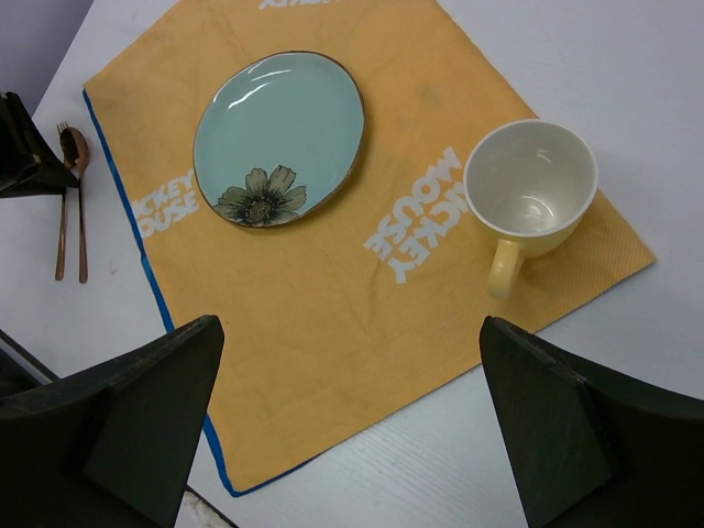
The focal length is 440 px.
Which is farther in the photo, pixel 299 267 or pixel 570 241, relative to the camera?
pixel 299 267

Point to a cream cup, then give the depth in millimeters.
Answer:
(531, 189), 355 millimeters

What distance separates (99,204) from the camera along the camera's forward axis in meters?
0.538

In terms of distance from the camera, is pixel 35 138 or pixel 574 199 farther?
pixel 35 138

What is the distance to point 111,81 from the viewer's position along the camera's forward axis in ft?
1.896

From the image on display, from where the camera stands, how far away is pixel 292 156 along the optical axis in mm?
447

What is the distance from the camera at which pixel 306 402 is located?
1.275 ft

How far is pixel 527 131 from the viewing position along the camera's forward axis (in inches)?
11.28

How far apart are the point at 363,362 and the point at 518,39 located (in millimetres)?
330

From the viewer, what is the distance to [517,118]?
0.382 meters

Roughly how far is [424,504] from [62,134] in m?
0.600

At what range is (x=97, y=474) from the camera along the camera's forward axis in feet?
0.256

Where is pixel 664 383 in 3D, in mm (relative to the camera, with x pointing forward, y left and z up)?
(306, -226, -86)

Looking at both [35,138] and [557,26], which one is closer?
[557,26]

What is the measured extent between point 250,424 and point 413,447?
15.3cm

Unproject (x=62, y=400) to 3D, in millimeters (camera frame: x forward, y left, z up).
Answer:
(74, 49, -24)

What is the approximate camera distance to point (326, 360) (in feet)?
1.283

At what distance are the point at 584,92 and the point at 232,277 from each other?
368 mm
